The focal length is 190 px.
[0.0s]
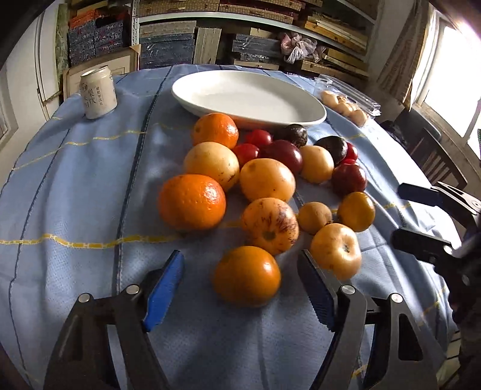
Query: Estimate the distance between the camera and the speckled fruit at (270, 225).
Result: around 4.5 inches
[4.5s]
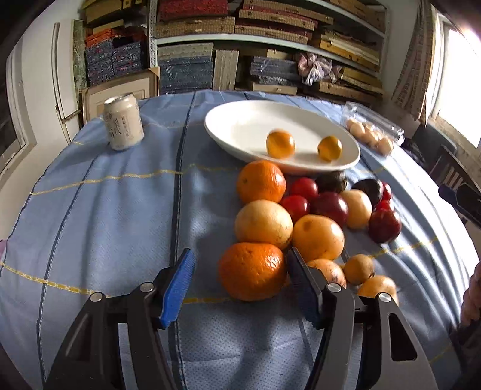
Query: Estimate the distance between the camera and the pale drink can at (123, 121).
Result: around 8.5 inches
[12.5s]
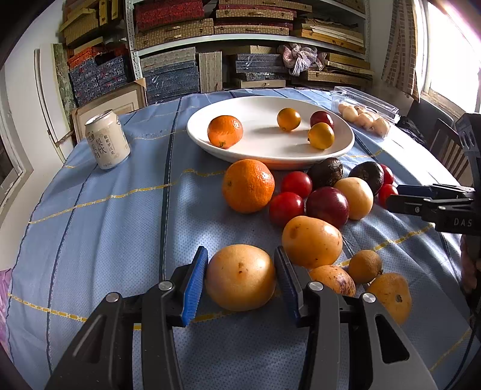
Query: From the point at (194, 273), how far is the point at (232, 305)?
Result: around 1.2 inches
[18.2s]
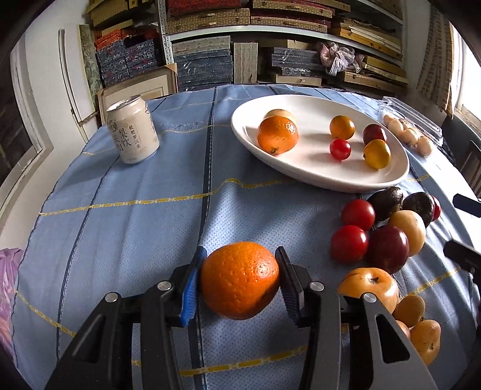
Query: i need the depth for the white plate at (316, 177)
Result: around 5.7 inches
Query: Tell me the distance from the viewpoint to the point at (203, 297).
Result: around 3.5 inches
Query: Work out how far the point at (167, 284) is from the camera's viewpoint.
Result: around 3.0 inches
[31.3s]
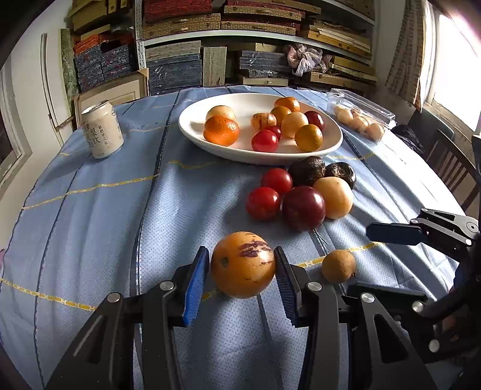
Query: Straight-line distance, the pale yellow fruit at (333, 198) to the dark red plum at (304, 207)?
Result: around 1.6 inches
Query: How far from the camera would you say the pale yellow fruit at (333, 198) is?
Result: around 6.3 inches
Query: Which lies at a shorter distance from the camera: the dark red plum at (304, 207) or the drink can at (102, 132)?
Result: the dark red plum
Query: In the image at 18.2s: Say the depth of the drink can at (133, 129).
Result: around 7.6 inches
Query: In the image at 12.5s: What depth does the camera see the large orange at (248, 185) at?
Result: around 5.8 inches
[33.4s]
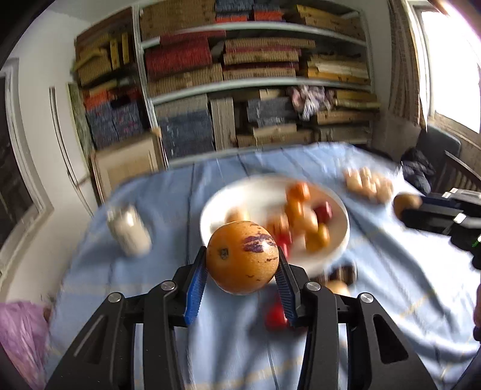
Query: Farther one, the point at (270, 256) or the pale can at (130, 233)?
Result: the pale can at (130, 233)
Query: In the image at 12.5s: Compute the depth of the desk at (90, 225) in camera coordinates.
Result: around 6.6 inches
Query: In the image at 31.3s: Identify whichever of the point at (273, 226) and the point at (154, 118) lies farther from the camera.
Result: the point at (154, 118)
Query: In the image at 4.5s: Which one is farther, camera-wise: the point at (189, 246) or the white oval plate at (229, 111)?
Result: the white oval plate at (229, 111)
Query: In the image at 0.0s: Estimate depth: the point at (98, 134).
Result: around 7.7 inches
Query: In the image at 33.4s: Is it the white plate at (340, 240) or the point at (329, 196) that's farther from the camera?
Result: the point at (329, 196)
